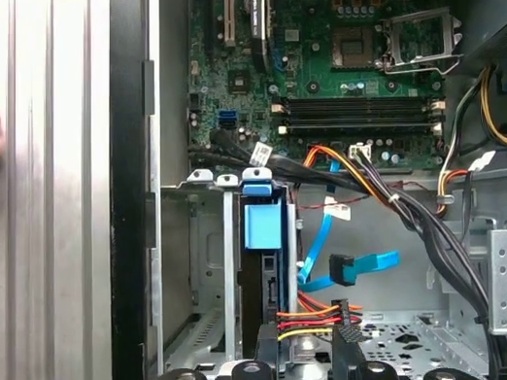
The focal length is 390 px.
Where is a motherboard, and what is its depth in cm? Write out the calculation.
Location: (326, 51)
Opposite edges: (190, 63), (455, 63)
Size in the image = 455 − 190 = 265 px
True size ≈ 24.5 cm
Depth = focal length × true size ÷ size in the image = 390 × 24.5 ÷ 265 = 36.1 cm
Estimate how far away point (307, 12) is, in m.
0.373
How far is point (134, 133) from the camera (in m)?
0.215
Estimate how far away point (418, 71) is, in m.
0.368
